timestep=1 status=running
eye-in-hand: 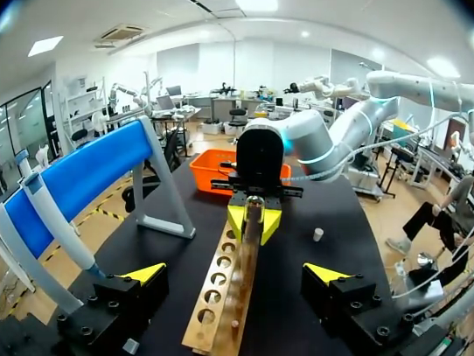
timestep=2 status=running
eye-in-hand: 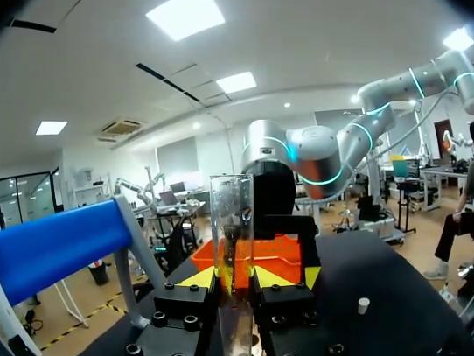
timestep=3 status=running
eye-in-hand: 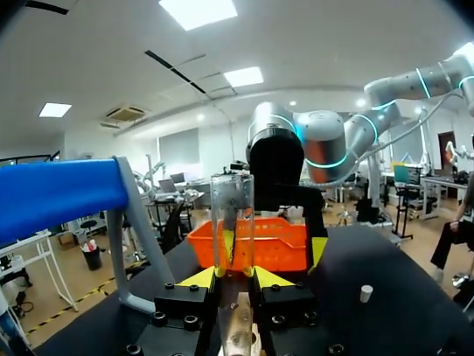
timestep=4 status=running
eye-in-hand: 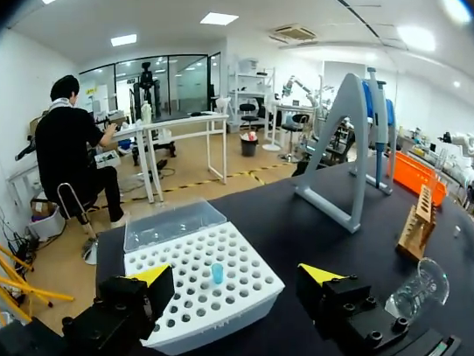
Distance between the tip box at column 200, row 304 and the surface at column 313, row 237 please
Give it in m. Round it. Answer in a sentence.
I get 0.2 m.
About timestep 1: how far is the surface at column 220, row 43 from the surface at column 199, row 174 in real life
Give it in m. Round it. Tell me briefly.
approx 5.3 m
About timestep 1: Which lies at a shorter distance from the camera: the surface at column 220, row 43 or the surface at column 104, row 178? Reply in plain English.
The surface at column 104, row 178, by the look of it.
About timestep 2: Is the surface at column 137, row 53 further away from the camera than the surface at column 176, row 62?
no
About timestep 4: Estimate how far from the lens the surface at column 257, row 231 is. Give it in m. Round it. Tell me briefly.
Roughly 0.3 m.
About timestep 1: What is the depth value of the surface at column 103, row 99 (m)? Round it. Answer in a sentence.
It's 3.5 m away.
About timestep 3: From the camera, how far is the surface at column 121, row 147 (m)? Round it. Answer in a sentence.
The camera is 4.7 m from the surface at column 121, row 147.
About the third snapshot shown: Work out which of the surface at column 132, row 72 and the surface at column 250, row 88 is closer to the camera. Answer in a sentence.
That would be the surface at column 132, row 72.
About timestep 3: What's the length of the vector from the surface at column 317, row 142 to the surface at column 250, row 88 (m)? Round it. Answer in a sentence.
I get 3.5 m.
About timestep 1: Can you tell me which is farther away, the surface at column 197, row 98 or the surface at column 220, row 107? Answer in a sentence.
The surface at column 197, row 98 is further away.
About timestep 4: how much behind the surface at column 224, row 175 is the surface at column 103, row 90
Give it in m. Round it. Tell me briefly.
1.8 m.
